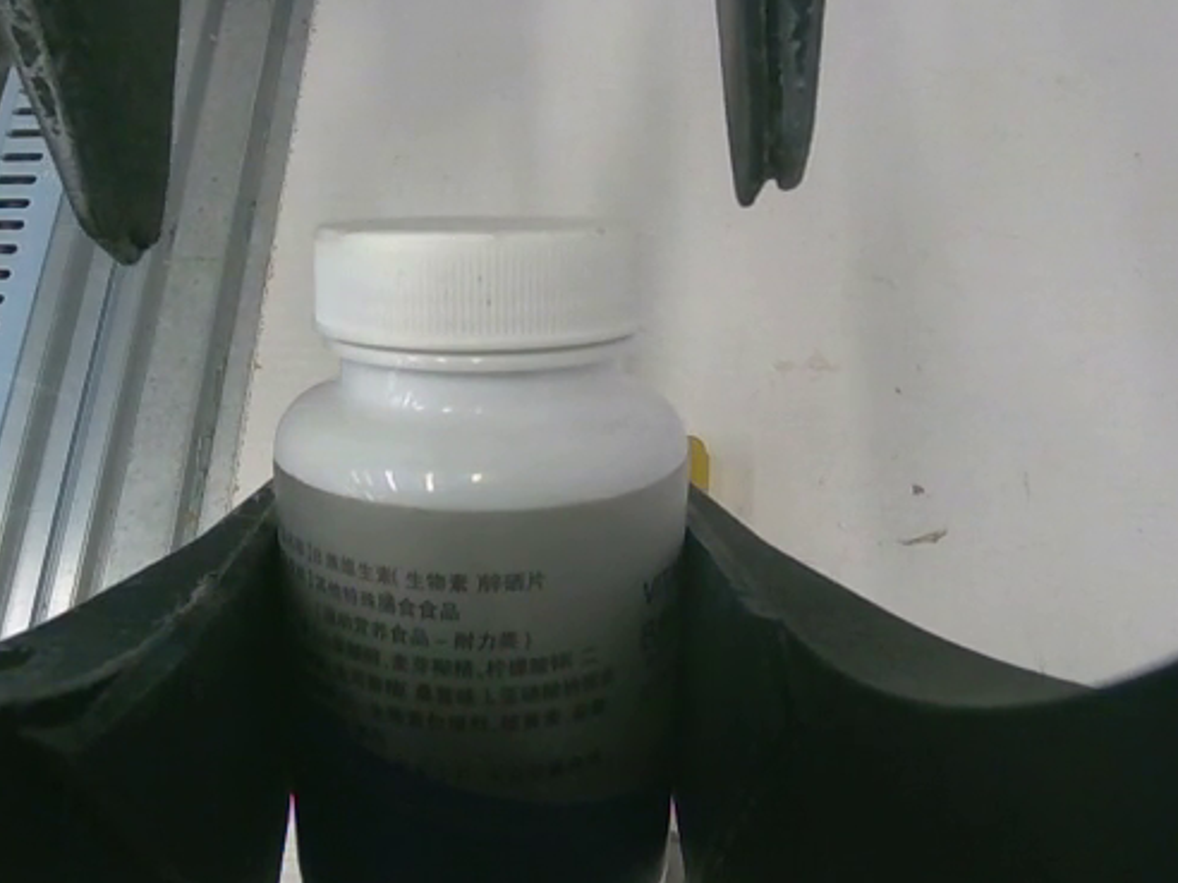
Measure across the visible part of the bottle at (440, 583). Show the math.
Actual size ≈ 4.4 cm
Endpoints: (286, 583), (673, 583)
Size in the image = 673 - 286 = 387 px
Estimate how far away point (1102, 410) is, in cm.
31.7
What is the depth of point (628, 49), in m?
0.380
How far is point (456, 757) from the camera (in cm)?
9.7
